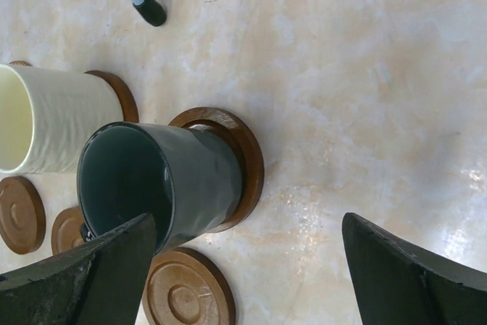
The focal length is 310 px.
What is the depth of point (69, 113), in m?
0.26
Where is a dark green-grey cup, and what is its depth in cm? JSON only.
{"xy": [146, 162], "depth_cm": 25.1}
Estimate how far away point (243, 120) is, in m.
0.26
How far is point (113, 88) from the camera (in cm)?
31.2
